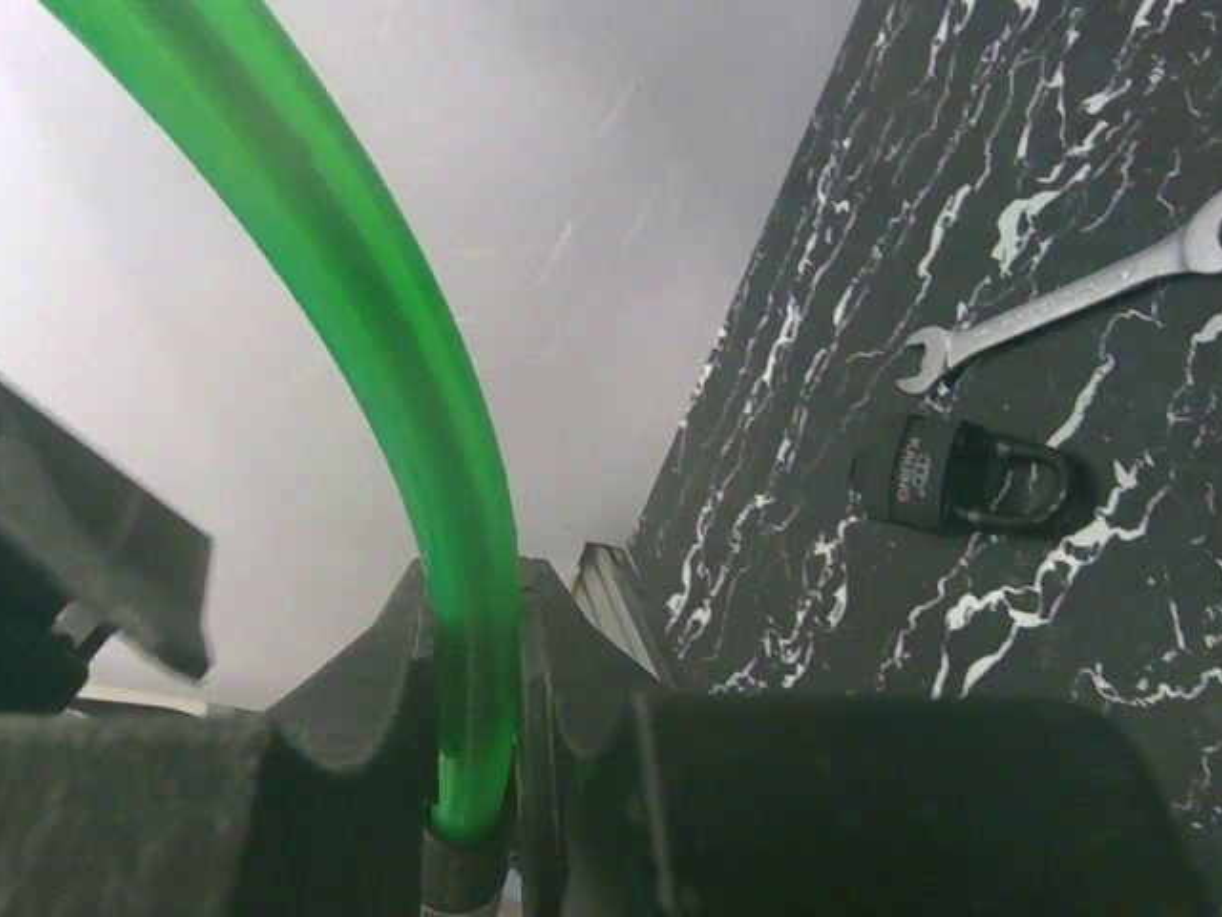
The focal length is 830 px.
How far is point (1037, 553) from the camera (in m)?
0.360
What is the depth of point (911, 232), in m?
0.485
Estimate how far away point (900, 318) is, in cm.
48.1
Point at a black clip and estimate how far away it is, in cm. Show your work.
Position in the image: (930, 469)
Edge pixels: (853, 463), (1082, 494)
Span in pixels = sqrt((1082 - 853)^2 + (494 - 463)^2) = 231 px
True span: about 11.4 cm
Distance = focal length * true span / span in pixels = 830 * 11.4 / 231 = 41.0 cm
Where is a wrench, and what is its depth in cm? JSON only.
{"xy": [1188, 253], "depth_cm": 31.8}
